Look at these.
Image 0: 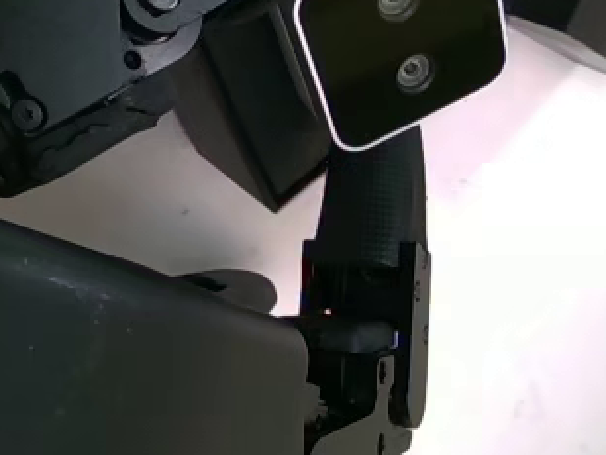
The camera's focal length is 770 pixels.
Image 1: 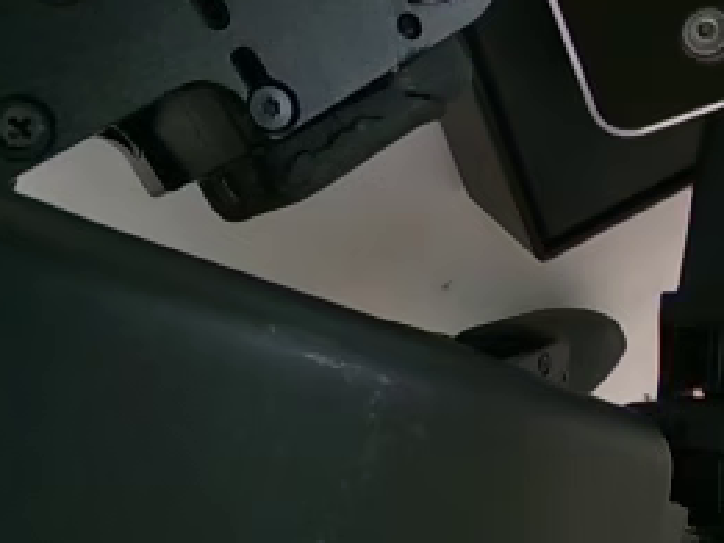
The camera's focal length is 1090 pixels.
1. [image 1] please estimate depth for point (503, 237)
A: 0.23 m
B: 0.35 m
A: 0.23 m
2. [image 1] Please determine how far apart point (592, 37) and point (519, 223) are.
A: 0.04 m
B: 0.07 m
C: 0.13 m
A: 0.04 m
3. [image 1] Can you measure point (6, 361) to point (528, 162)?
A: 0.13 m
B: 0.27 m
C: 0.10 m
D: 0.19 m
A: 0.13 m
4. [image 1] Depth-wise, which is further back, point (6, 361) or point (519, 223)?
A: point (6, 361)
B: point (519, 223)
B: point (519, 223)
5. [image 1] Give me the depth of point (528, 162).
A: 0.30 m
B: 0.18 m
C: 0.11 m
B: 0.18 m
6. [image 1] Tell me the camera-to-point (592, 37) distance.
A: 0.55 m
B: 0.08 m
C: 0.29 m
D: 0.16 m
D: 0.16 m
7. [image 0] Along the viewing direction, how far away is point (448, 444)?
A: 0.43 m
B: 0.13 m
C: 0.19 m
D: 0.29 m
A: 0.43 m
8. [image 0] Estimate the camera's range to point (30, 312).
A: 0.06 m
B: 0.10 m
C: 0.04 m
A: 0.06 m
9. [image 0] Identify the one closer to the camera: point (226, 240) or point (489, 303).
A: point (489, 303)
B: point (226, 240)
B: point (226, 240)
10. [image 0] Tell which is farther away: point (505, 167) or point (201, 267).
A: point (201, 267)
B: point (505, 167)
B: point (505, 167)
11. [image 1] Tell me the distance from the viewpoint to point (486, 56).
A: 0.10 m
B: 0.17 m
B: 0.17 m
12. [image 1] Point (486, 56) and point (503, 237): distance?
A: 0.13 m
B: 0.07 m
B: 0.07 m
